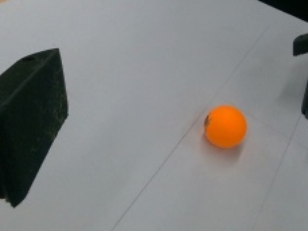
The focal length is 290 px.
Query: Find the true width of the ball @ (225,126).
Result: In reality, the ball @ (225,126) is 38 mm wide.
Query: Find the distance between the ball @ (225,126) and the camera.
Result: The z-distance from the camera to the ball @ (225,126) is 263 mm.
